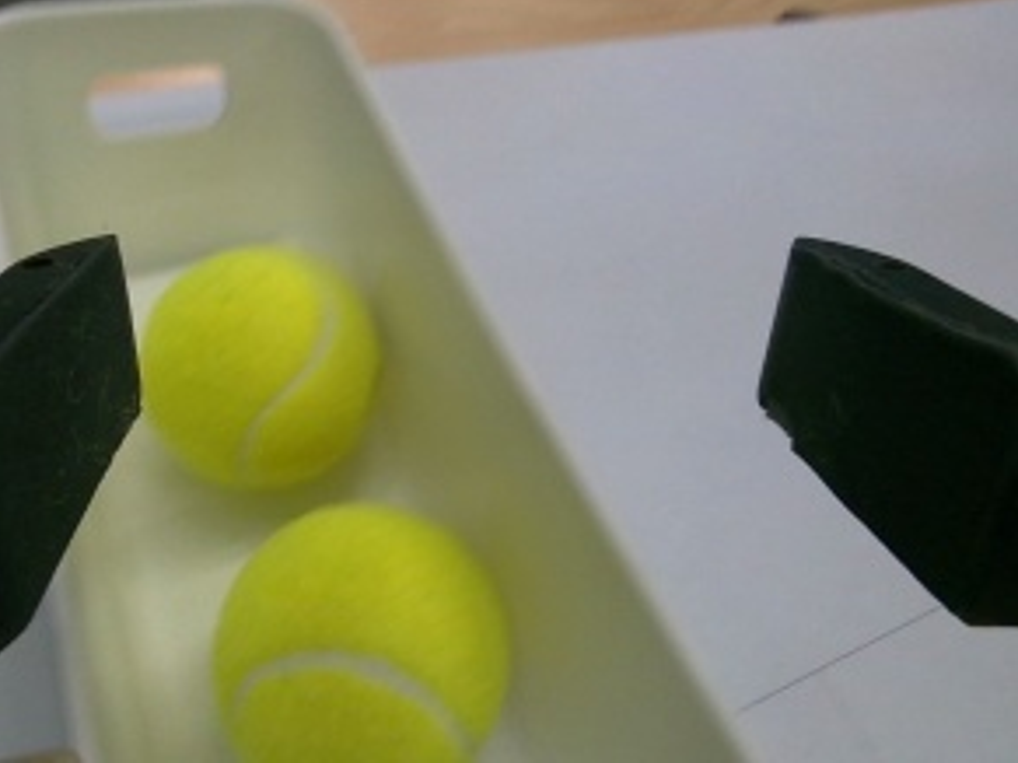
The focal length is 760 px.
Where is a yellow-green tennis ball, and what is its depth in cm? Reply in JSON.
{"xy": [362, 638], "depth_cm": 14.9}
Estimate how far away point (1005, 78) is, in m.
0.459
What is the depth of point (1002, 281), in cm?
34.4
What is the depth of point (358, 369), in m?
0.201
